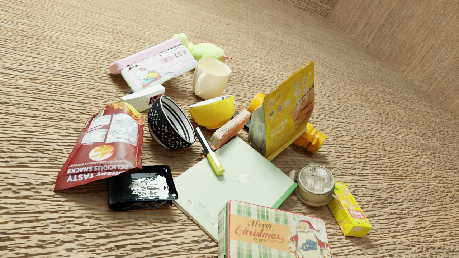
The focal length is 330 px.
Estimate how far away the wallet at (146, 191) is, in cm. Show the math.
Endpoints: (107, 191), (174, 184)
Actual size ~ 11.9 cm
Size in the image = sqrt((174 - 107)**2 + (191 - 184)**2) = 67 px
Depth = focal length * actual size / size in the image = 330 * 11.9 / 67 = 58.6 cm
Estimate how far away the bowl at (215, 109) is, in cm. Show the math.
Endpoints: (191, 115), (234, 104)
Actual size ~ 11.2 cm
Size in the image = sqrt((234 - 191)**2 + (115 - 104)**2) = 44 px
Depth = focal length * actual size / size in the image = 330 * 11.2 / 44 = 84.0 cm
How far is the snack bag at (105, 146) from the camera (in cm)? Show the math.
Endpoints: (54, 190), (144, 114)
Actual size ~ 21.4 cm
Size in the image = sqrt((144 - 54)**2 + (190 - 114)**2) = 118 px
Depth = focal length * actual size / size in the image = 330 * 21.4 / 118 = 59.8 cm
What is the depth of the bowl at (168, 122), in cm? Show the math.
Endpoints: (154, 102), (187, 146)
Actual size ~ 12.0 cm
Size in the image = sqrt((187 - 154)**2 + (146 - 102)**2) = 55 px
Depth = focal length * actual size / size in the image = 330 * 12.0 / 55 = 72.0 cm
